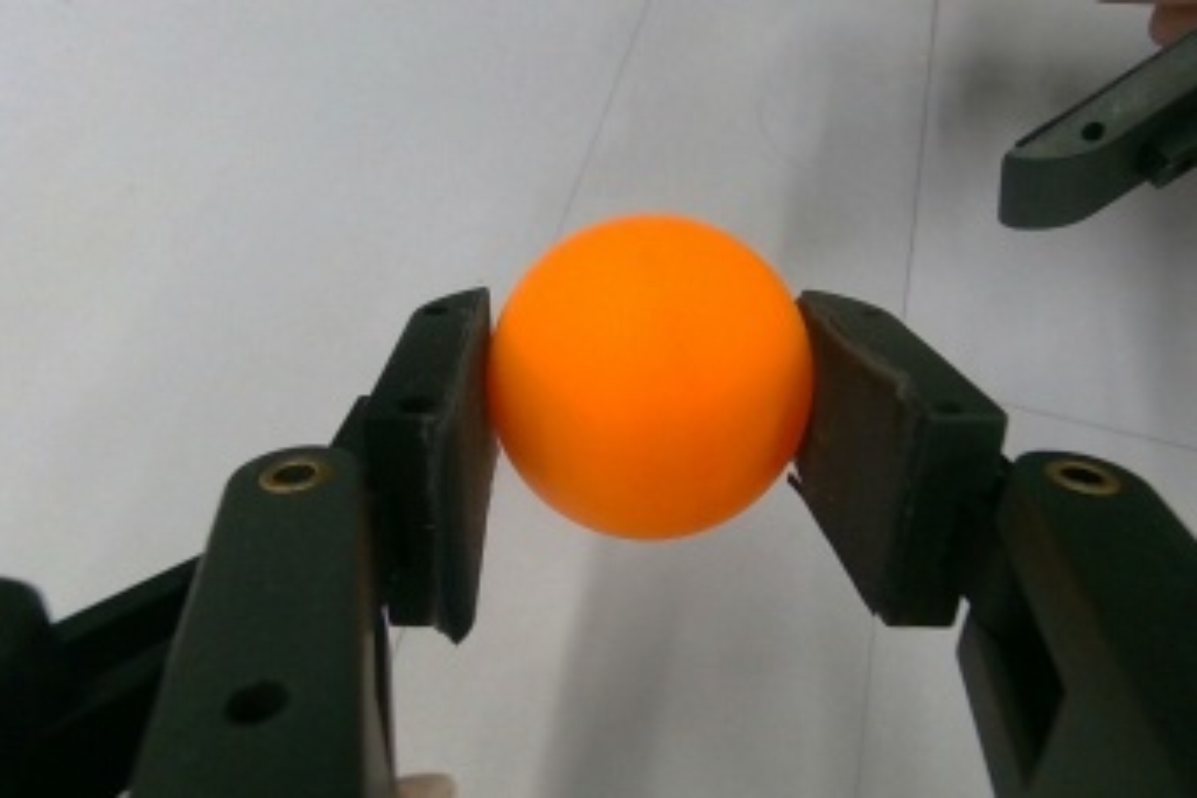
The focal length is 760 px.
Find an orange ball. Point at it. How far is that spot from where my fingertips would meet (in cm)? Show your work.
Where the fingertips would meet: at (627, 387), depth: about 10.8 cm
Orange ball: at (649, 365), depth: about 7.4 cm
Forward = object depth - fingertip depth = 7.4 - 10.8 = -3.4 cm
Right of the fingertips: about 0.1 cm
Down from the fingertips: about -0.1 cm
Distance = sqrt(forward^2 + right^2 + down^2) = sqrt((-3.4)^2 + 0.1^2 + (-0.1)^2) = 3.4 cm
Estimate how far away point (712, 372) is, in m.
0.075
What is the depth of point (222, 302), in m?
0.193
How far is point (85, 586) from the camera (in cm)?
15.7
